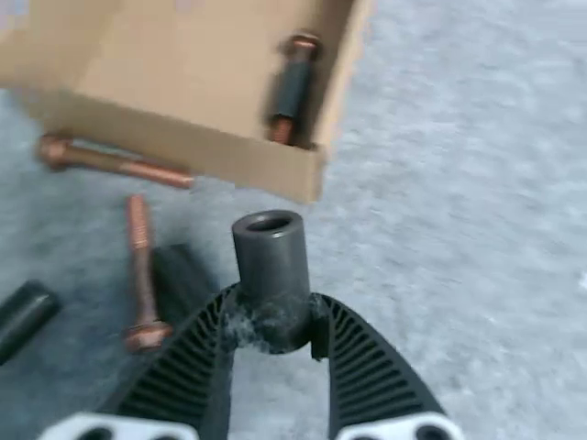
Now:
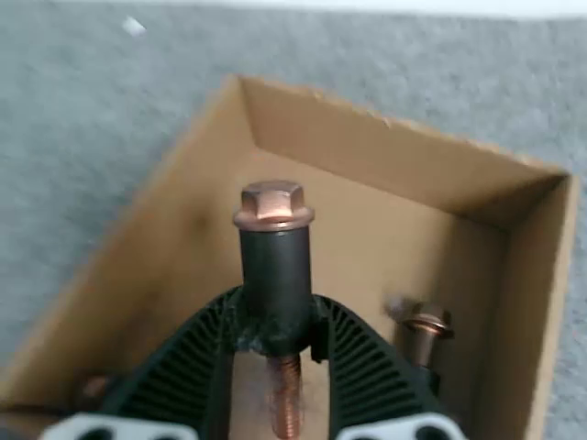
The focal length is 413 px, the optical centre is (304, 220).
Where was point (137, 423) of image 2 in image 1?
on the gripper
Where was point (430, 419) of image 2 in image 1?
on the gripper
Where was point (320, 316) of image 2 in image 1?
on the gripper
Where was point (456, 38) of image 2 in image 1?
out of view
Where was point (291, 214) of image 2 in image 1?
moved
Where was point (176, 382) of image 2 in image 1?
on the gripper
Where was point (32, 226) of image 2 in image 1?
out of view
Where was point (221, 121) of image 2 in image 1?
out of view
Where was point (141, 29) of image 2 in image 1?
out of view
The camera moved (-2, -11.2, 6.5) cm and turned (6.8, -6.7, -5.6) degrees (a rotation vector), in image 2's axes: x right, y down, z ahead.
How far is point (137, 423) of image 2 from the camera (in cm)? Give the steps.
Match in image 1: it moves with the camera, so can't triangulate
Depth ≈ 7.3 cm
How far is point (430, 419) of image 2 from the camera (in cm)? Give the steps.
Match in image 1: it moves with the camera, so can't triangulate
Depth ≈ 7.6 cm
